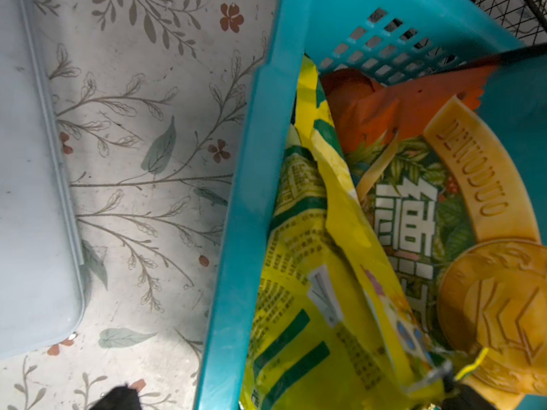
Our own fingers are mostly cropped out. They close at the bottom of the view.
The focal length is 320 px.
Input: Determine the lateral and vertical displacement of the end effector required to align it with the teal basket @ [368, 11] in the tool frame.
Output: 3.8 centimeters to the right, 10.1 centimeters up.
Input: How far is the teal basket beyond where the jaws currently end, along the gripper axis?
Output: Approximately 11.0 centimeters.
